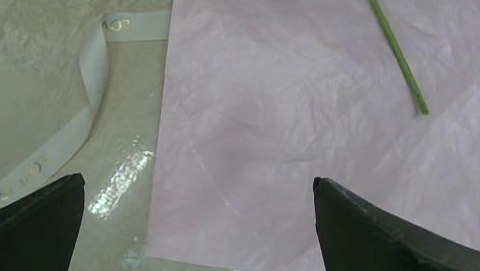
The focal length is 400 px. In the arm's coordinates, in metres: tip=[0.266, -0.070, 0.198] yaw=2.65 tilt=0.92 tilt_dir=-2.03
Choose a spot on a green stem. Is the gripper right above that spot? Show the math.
Green stem: at (407, 71)
Spot straight below the gripper: (216, 167)
Offset right in the image ≈ 0.164 m
Offset up in the image ≈ 0.082 m
Image right, in the arm's axes = (cos(yaw), sin(yaw)) = (cos(2.65), sin(2.65)) = (-0.882, 0.472)
Image up, in the arm's axes = (-sin(yaw), cos(yaw)) = (-0.472, -0.882)
Move = offset right * image right + offset up * image up = 0.164 * (-0.882, 0.472) + 0.082 * (-0.472, -0.882) = (-0.183, 0.005) m
Target = tip + move = (0.266, -0.070) + (-0.183, 0.005) = (0.083, -0.065) m
Distance to move = sqrt((-0.183)^2 + 0.005^2) = 0.183 m
Lined up (within 0.02 m)? 0.183 >= 0.02, so no
